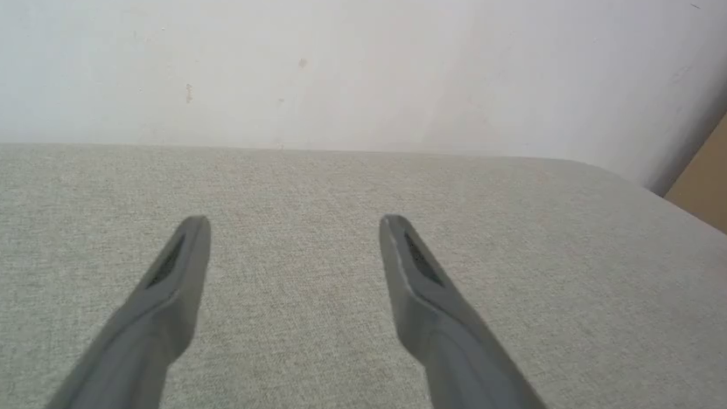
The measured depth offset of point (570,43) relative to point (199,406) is 51 cm.
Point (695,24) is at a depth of 79 cm.
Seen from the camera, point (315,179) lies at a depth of 33 cm.
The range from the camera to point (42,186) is 24 cm.
